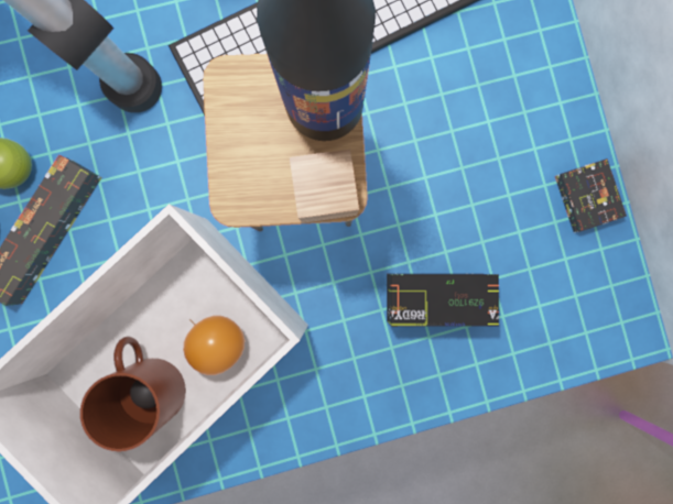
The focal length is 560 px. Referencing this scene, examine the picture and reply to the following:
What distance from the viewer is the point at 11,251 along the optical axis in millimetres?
736

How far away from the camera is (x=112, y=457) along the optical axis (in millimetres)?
737

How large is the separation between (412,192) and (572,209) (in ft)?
0.723

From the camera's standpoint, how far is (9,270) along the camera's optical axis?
73.6 cm

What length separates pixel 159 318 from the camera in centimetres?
77.0

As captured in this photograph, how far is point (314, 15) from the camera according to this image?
31.6cm

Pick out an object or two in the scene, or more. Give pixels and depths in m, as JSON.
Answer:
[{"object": "box", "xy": [38, 232], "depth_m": 0.737}, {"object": "block", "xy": [324, 186], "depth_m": 0.488}]

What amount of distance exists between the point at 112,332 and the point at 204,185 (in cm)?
23.2

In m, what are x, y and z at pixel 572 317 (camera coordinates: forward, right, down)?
(0.769, 0.332, 0.092)

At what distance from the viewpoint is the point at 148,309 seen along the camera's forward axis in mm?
770

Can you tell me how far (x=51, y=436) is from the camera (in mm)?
673

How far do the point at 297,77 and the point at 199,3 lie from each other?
0.500 m

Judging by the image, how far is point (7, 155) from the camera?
726 millimetres

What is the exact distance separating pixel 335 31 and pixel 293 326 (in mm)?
385

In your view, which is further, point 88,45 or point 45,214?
point 45,214

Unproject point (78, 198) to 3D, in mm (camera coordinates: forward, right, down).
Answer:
(752, -334, -70)

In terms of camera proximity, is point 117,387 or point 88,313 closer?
point 88,313

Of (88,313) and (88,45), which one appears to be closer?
(88,45)
